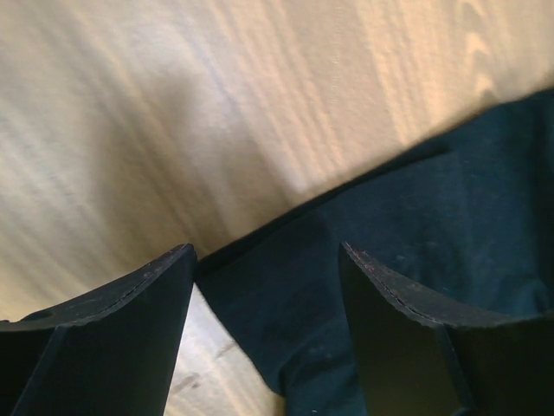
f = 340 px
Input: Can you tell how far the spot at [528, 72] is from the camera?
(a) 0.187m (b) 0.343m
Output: (a) 0.187m
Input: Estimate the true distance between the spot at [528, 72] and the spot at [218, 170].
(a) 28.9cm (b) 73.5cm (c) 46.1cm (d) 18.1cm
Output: (d) 18.1cm
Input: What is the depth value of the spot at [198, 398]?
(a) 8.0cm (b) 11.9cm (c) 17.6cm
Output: (c) 17.6cm
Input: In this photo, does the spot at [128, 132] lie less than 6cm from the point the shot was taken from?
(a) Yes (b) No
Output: (b) No
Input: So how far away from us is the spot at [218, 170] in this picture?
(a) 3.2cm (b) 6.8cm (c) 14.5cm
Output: (c) 14.5cm
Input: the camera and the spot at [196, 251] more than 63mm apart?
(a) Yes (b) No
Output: (a) Yes
